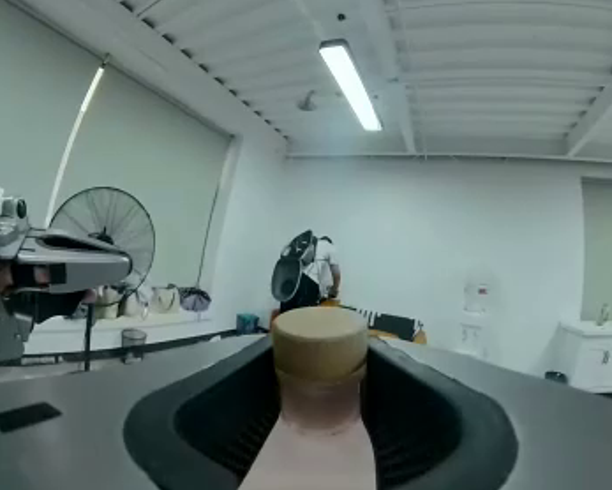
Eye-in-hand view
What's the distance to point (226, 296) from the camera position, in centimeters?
337.7 centimeters
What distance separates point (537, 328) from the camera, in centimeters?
235.2 centimeters
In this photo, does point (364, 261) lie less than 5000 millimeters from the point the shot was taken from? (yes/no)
yes
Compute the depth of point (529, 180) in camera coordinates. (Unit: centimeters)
249.9 centimeters
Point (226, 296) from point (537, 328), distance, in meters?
3.671 meters
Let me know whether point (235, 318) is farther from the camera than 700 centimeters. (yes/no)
no
